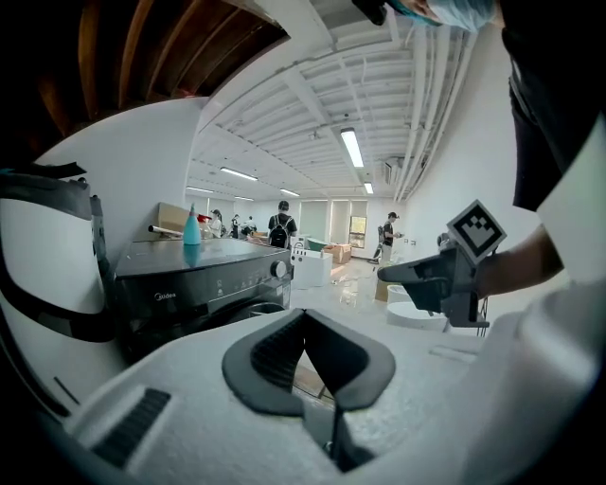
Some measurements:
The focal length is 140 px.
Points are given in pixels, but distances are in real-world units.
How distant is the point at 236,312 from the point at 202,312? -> ~0.12 metres.
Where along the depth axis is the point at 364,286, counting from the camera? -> ~3.01 metres.
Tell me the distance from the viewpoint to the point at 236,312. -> ~0.40 metres.
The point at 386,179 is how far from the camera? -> ~3.37 metres.
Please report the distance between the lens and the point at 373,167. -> ~3.06 metres.
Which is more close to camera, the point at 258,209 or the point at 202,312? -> The point at 202,312.
